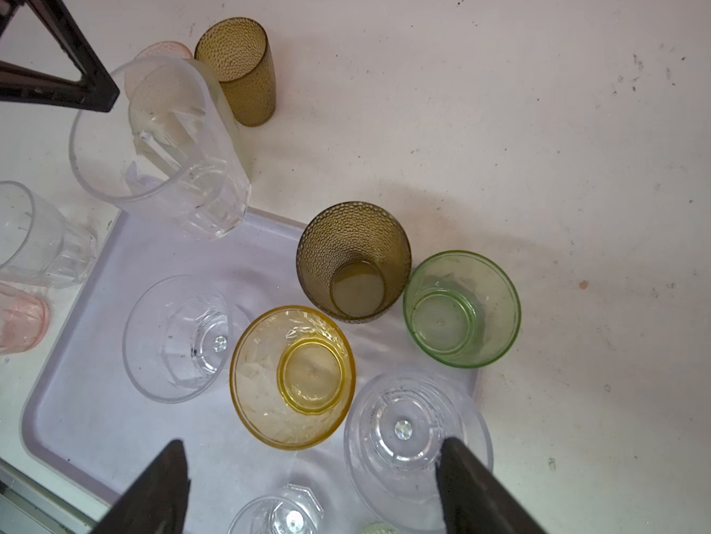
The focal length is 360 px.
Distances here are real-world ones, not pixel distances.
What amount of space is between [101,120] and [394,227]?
193mm

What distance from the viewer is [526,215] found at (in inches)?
13.82

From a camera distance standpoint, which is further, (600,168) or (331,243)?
(600,168)

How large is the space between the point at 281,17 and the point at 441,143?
255mm

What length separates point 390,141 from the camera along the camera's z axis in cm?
37.6

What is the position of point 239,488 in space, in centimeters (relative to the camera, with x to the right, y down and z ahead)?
(-9.9, 17.4, 29.7)

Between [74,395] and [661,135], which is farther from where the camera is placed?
[661,135]

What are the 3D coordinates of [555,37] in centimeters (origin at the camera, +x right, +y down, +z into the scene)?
(20.4, -22.5, 39.9)

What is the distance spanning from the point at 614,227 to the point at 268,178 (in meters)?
0.322

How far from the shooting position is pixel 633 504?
0.293 m

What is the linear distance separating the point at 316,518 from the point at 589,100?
435mm

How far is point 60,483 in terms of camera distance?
301mm

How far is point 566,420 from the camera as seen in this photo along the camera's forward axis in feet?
1.008

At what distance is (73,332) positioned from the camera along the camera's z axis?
33.3 centimetres

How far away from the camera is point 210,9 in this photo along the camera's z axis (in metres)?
0.438

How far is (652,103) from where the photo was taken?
1.230ft
